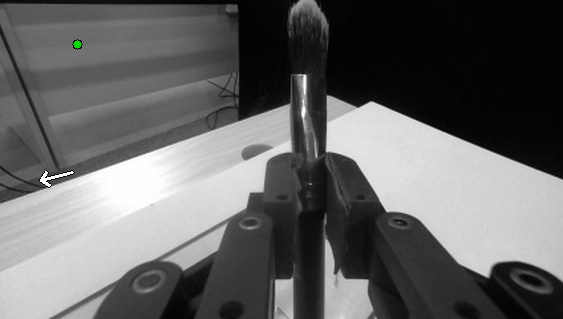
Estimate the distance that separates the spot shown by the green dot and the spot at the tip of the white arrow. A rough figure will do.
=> 23in.
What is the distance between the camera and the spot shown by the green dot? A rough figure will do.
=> 41in.
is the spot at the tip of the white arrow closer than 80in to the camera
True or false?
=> True.
